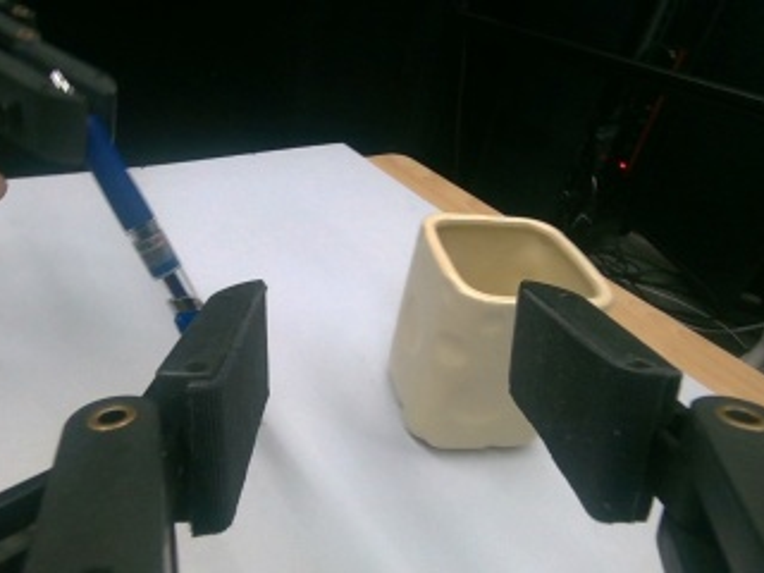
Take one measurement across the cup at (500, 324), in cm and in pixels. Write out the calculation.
Physical span ≈ 12.9 cm
Endpoints: (473, 448), (524, 217)
Apparent span = sqrt((524 - 473)^2 + (448 - 217)^2) = 237 px
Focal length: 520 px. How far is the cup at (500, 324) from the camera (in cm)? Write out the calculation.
Depth = focal length * physical span / apparent span = 520 * 12.9 / 237 = 28.3 cm
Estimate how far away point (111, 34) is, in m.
1.032
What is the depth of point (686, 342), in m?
0.436
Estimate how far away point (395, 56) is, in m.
1.429
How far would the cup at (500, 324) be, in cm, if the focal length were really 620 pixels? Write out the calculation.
Depth = focal length * physical span / apparent span = 620 * 12.9 / 237 = 33.7 cm
